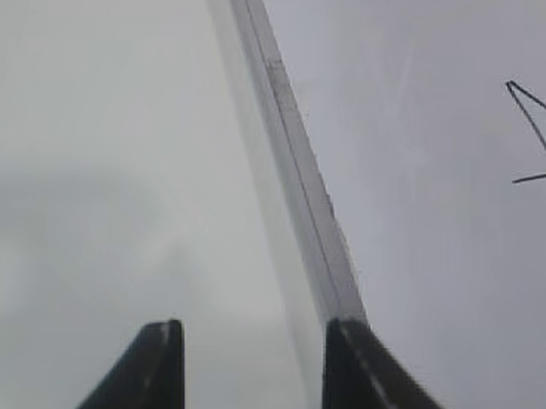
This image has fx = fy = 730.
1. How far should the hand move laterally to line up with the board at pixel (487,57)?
Estimate: 14.6 cm to the right.
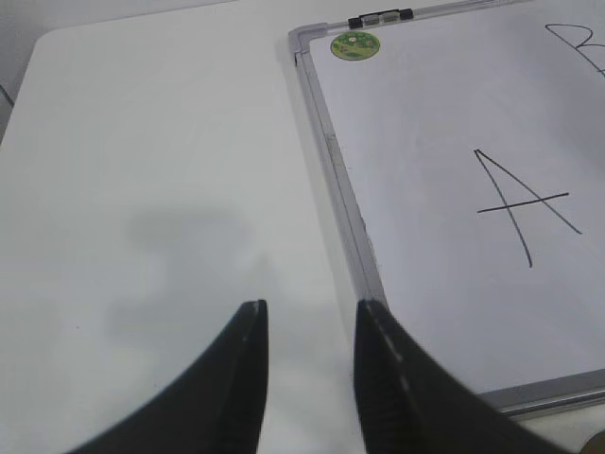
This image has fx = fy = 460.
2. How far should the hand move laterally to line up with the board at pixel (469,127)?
Estimate: 15.9 cm to the right.
